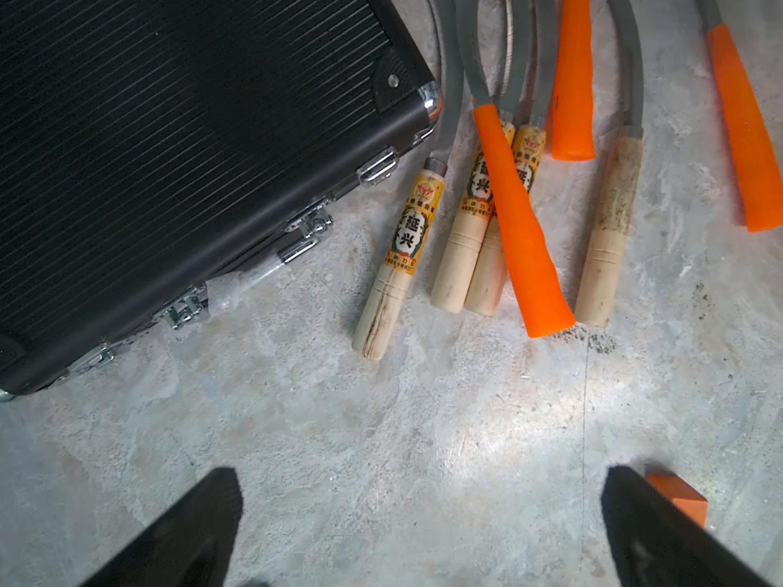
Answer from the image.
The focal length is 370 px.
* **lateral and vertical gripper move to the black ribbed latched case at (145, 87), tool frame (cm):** left 14, up 8
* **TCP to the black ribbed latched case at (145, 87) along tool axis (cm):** 15
